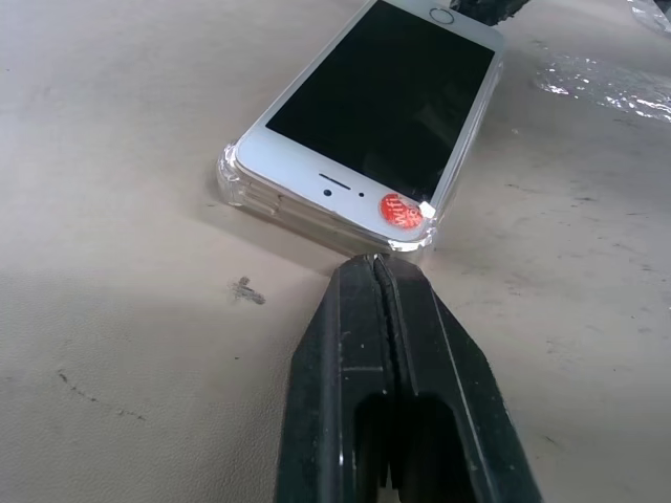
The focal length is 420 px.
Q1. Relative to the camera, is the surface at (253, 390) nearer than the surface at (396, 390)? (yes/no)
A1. no

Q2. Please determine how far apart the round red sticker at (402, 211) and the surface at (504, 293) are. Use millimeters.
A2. about 34 mm

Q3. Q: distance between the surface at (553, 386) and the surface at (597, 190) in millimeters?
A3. about 79 mm

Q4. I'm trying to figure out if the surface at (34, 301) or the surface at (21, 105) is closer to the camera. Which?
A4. the surface at (34, 301)

